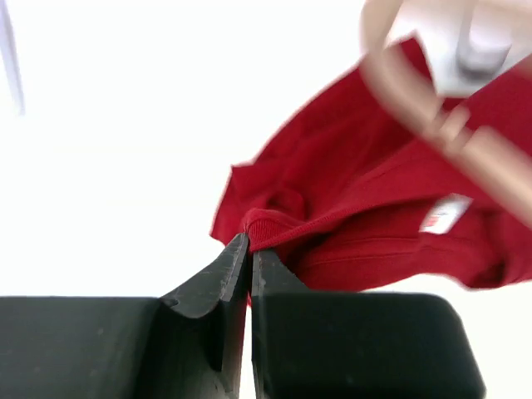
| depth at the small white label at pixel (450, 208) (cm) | 18.5 |
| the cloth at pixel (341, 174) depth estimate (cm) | 27.8 |
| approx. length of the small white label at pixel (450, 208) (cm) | 2.7 |
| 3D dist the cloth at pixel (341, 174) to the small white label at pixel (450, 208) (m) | 0.105 |
